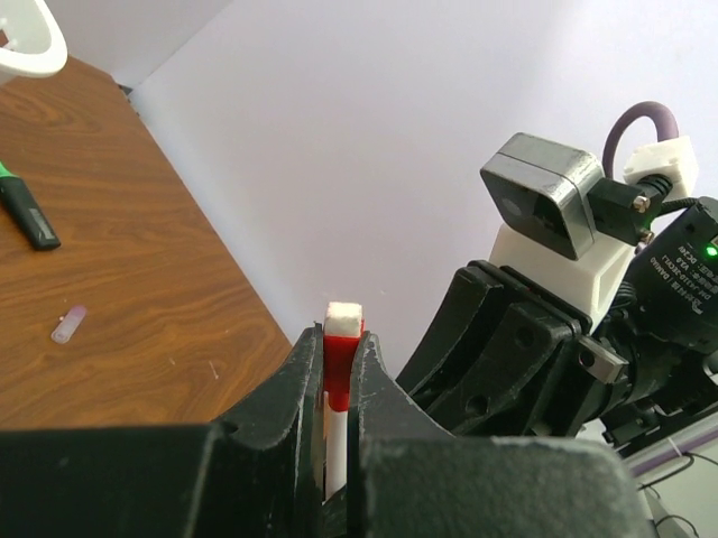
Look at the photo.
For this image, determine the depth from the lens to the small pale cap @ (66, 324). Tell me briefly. 37.2 centimetres or so.
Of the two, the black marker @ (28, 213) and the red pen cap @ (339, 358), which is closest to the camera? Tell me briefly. That's the red pen cap.
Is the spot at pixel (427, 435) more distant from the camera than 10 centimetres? no
